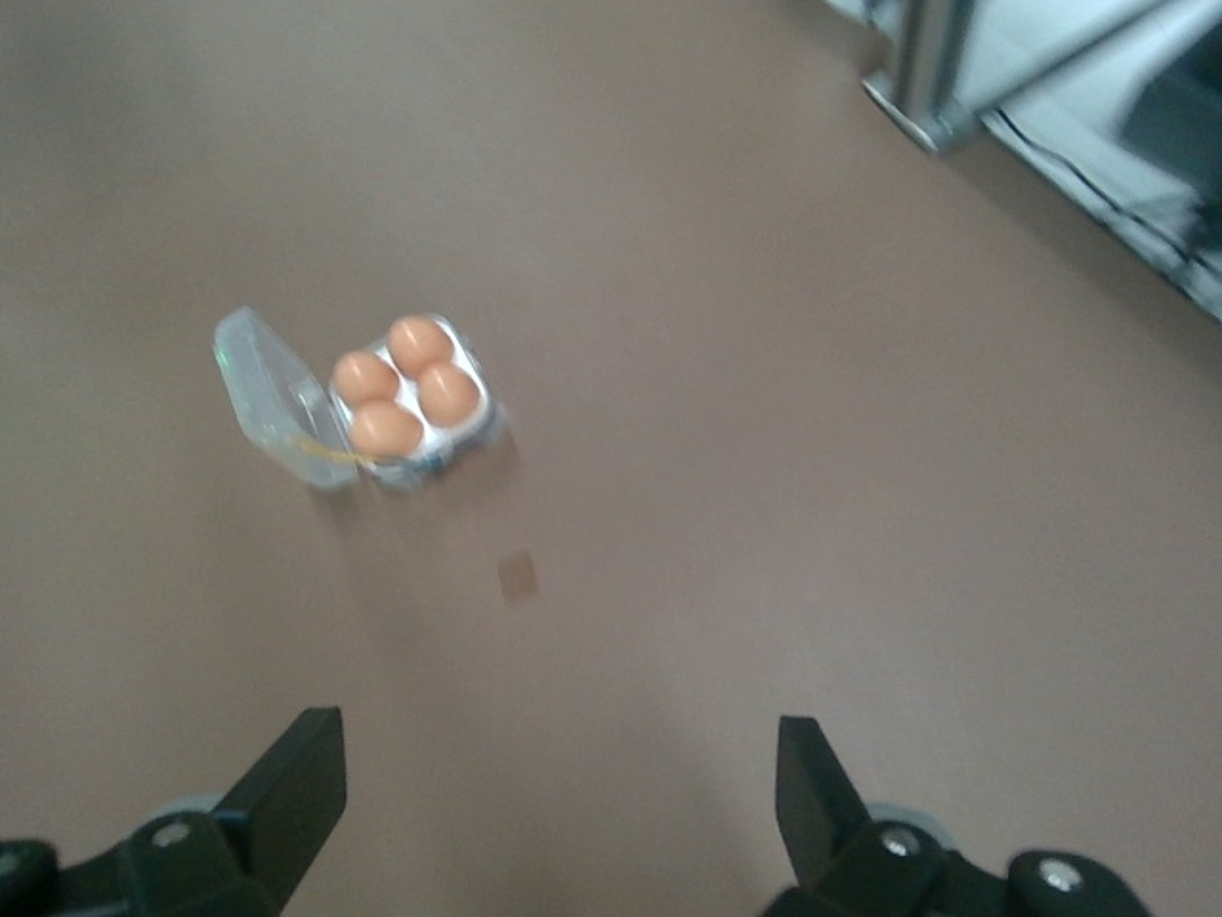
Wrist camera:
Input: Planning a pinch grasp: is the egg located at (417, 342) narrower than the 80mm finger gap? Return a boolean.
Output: true
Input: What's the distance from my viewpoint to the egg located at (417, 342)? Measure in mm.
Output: about 500mm
